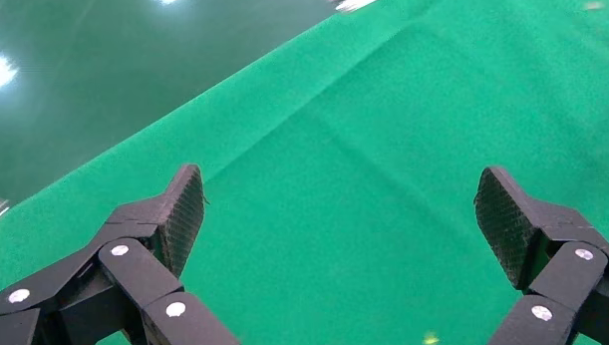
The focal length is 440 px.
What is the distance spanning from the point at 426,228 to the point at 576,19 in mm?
534

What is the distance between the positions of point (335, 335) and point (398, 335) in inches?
2.59

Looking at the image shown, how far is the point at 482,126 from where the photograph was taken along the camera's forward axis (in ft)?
1.908

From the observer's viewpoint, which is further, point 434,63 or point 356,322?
point 434,63

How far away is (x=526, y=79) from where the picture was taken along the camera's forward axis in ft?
2.101

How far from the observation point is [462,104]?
0.593m

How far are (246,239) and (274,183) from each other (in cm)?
7.1

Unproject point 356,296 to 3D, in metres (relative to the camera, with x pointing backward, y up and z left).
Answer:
(-0.449, -0.127, -0.054)

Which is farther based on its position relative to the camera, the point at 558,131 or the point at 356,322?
the point at 558,131

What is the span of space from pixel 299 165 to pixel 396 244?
0.141 m

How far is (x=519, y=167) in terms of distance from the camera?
561 millimetres

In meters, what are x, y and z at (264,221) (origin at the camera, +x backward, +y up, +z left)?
(-0.464, -0.052, 0.042)

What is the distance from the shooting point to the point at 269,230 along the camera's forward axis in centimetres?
46.0

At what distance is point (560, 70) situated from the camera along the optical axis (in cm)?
66.5

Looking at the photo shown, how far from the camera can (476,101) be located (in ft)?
1.972

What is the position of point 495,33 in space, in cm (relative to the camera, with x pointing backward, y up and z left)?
(-67.6, 22.3, -30.7)

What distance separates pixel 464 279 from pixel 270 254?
219 millimetres

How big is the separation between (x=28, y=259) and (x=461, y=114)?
1.723ft

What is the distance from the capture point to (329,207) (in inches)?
19.15

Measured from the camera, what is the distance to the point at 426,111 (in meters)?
0.575
